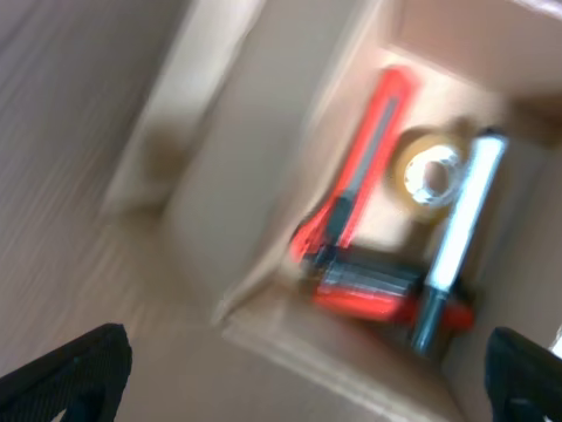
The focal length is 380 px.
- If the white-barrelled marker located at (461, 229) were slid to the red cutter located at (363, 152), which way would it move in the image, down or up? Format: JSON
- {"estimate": "up"}
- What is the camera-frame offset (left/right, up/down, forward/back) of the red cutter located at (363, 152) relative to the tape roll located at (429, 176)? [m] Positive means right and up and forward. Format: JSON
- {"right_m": -0.043, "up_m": 0.017, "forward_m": 0.007}
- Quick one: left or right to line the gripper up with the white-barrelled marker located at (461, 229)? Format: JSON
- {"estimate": "right"}
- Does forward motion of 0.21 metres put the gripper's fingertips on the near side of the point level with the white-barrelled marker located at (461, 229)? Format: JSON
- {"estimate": false}
